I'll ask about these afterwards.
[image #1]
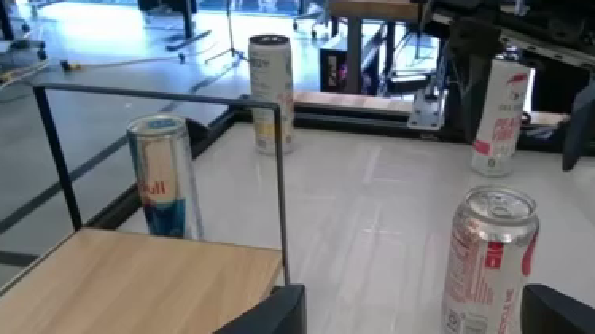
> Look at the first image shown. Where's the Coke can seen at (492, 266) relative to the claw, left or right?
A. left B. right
B. right
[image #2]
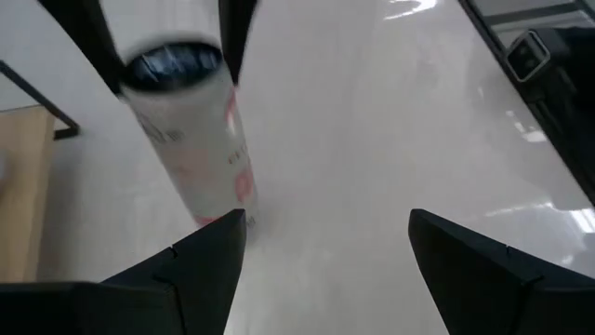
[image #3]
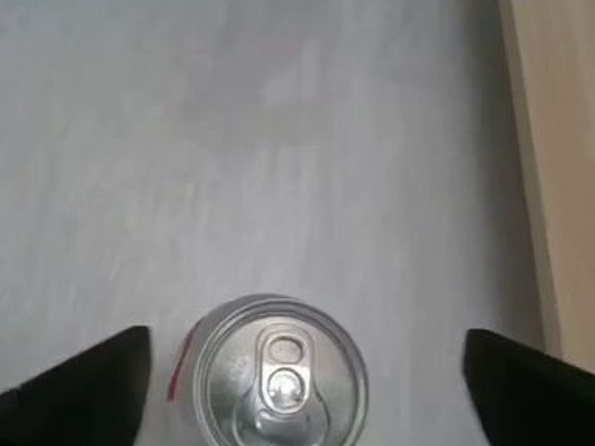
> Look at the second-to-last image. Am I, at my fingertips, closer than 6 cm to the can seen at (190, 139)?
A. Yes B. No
B. No
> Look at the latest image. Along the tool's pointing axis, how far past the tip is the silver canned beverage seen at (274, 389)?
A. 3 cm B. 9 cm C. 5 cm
A. 3 cm
